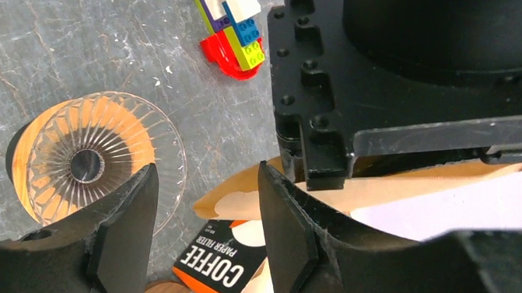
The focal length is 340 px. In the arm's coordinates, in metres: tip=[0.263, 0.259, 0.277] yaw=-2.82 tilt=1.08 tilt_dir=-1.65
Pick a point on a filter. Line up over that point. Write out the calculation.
Filter: pixel (106, 135)
Spot straight below the gripper: (109, 163)
Error right in the picture: about -0.004 m
Error up in the picture: about 0.020 m
Picture right, in the arm's axes = (cos(yaw), sin(yaw)) = (cos(-2.82), sin(-2.82)) = (-0.949, -0.316)
Picture up, in the arm's axes = (-sin(yaw), cos(yaw)) = (0.316, -0.949)
Move = error right * picture right + error up * picture up = -0.004 * (-0.949, -0.316) + 0.020 * (0.316, -0.949) = (0.010, -0.018) m
Goal = tip + move = (0.263, 0.259) + (0.010, -0.018) = (0.273, 0.241) m
Length of the move = sqrt(0.010^2 + (-0.018)^2) = 0.021 m
Lined up before moving (within 0.02 m)? 0.021 >= 0.02, so no
